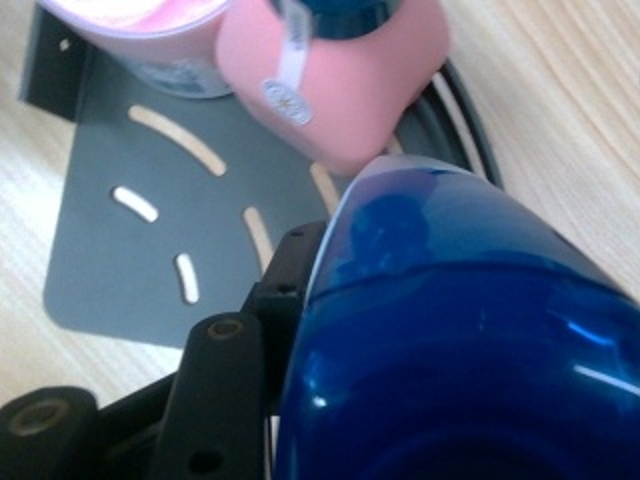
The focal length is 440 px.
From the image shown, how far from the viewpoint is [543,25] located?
21.6 centimetres

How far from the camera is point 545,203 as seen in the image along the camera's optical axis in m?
0.217

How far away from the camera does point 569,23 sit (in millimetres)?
216

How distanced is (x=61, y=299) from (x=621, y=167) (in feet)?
0.963

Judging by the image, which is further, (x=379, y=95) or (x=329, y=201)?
(x=329, y=201)

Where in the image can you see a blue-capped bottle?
[497,339]

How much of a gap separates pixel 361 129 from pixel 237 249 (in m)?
0.108

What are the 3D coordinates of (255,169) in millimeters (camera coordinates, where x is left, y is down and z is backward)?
(32, -36, -221)

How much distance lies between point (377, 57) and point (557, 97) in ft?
0.492

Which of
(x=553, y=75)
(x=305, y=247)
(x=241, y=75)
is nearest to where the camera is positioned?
(x=305, y=247)

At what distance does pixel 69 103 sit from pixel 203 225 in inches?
3.25

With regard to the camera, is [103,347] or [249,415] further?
[103,347]

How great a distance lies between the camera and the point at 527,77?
0.217 metres

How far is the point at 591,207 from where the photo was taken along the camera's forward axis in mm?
216

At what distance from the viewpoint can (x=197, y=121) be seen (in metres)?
0.222

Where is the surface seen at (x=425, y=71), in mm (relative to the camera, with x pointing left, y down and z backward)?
(-34, -55, -138)

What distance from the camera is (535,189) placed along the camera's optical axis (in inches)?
8.56

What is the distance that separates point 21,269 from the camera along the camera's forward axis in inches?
8.96
